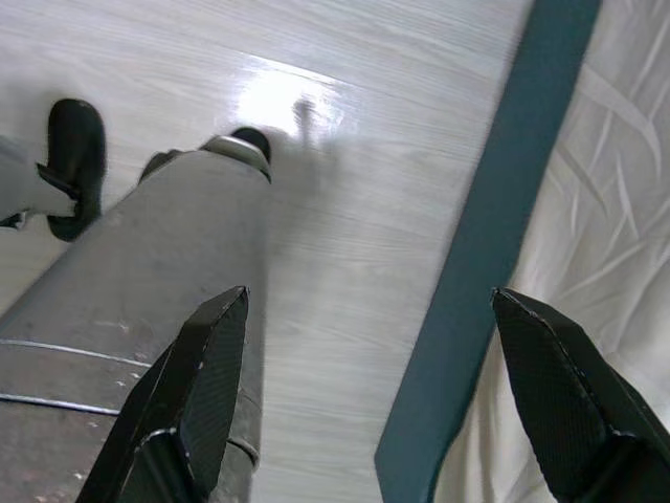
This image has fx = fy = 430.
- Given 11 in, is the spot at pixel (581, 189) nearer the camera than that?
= No
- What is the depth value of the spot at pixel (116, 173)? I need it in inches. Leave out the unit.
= 22.1
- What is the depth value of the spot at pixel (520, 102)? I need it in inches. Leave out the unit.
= 20.7
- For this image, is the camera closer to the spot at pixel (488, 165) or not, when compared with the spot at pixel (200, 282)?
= No
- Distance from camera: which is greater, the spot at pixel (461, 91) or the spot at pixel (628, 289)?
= spot at pixel (461, 91)
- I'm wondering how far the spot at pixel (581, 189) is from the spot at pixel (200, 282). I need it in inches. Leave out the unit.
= 14.3
